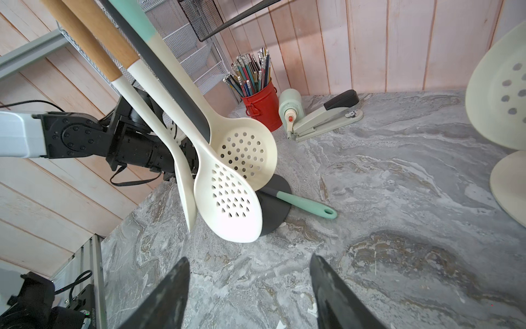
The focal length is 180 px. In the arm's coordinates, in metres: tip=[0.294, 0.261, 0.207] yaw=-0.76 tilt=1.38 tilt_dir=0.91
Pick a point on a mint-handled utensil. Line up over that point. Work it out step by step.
Mint-handled utensil: pixel (316, 208)
Going straight down, the gripper lands: below the image
Gap right in the image ≈ 0.028 m
Gap up in the image ≈ 0.149 m
Image right, in the arm's axes = (cos(yaw), sin(yaw)) = (cos(-0.76), sin(-0.76)) = (0.725, -0.689)
Image up, in the arm's axes = (-sin(yaw), cos(yaw)) = (0.689, 0.725)
Move = gap right * image right + gap up * image up = 0.028 * (0.725, -0.689) + 0.149 * (0.689, 0.725) = (0.123, 0.089) m
New position = tip + move = (0.294, 0.261) + (0.123, 0.089) = (0.417, 0.350) m
Length of the move = sqrt(0.123^2 + 0.089^2) = 0.152 m
Lined up before moving (within 0.02 m)? 0.152 >= 0.02, so no
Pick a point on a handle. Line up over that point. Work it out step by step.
Handle: pixel (112, 38)
Going straight down, the gripper lands: below the image
Gap right in the image ≈ -0.077 m
Gap up in the image ≈ 0.145 m
Image right, in the arm's axes = (cos(yaw), sin(yaw)) = (cos(-0.76), sin(-0.76)) = (0.725, -0.689)
Image up, in the arm's axes = (-sin(yaw), cos(yaw)) = (0.689, 0.725)
Move = gap right * image right + gap up * image up = -0.077 * (0.725, -0.689) + 0.145 * (0.689, 0.725) = (0.044, 0.158) m
New position = tip + move = (0.294, 0.261) + (0.044, 0.158) = (0.338, 0.419) m
Length of the move = sqrt(0.044^2 + 0.158^2) = 0.164 m
Lined up before moving (within 0.02 m)? 0.164 >= 0.02, so no
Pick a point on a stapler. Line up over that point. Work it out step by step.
Stapler: pixel (335, 114)
Going straight down, the gripper lands: below the image
Gap right in the image ≈ 0.125 m
Gap up in the image ≈ 0.335 m
Image right, in the arm's axes = (cos(yaw), sin(yaw)) = (cos(-0.76), sin(-0.76)) = (0.725, -0.689)
Image up, in the arm's axes = (-sin(yaw), cos(yaw)) = (0.689, 0.725)
Move = gap right * image right + gap up * image up = 0.125 * (0.725, -0.689) + 0.335 * (0.689, 0.725) = (0.321, 0.157) m
New position = tip + move = (0.294, 0.261) + (0.321, 0.157) = (0.615, 0.418) m
Length of the move = sqrt(0.321^2 + 0.157^2) = 0.357 m
Lined up before moving (within 0.02 m)? 0.357 >= 0.02, so no
